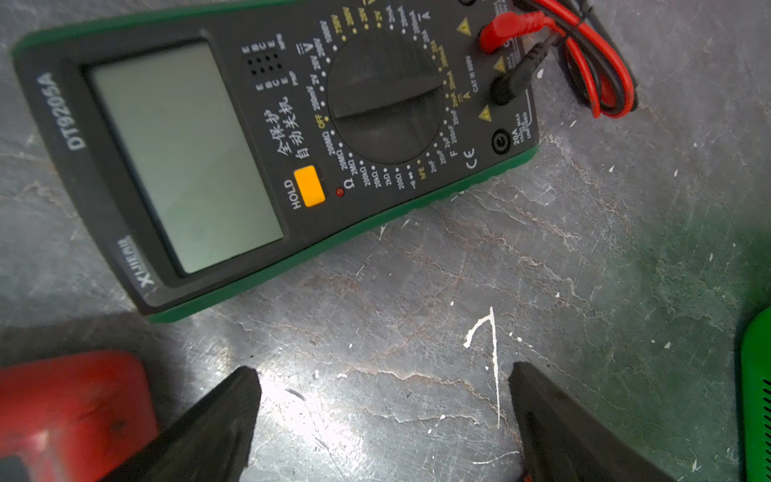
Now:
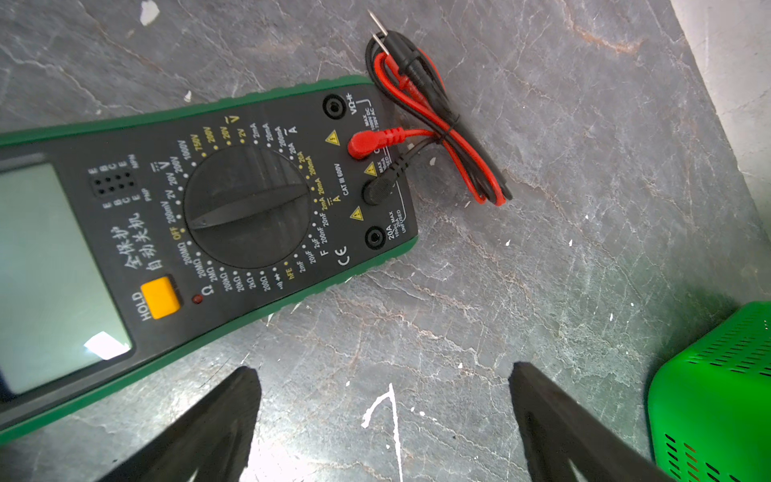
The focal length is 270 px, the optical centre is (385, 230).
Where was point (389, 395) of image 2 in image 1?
[490, 318]
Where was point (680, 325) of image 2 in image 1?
out of view
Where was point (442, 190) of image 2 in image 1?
[549, 107]
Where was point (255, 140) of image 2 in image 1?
[391, 25]
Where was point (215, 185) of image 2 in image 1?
[355, 72]
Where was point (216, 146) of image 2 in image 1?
[354, 29]
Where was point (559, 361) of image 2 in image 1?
[654, 299]
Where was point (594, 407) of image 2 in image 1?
[685, 349]
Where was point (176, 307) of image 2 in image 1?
[321, 198]
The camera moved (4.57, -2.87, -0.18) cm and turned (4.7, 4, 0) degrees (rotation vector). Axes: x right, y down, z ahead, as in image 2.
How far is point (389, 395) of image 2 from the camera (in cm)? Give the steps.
Match in image 1: (490, 318)
Lens distortion: small, but non-square pixels can throw off triangulation
Depth by eye ≈ 15.2 cm
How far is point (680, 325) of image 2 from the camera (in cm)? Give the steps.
Match in image 1: out of view, so can't triangulate
Depth by eye ≈ 24.3 cm
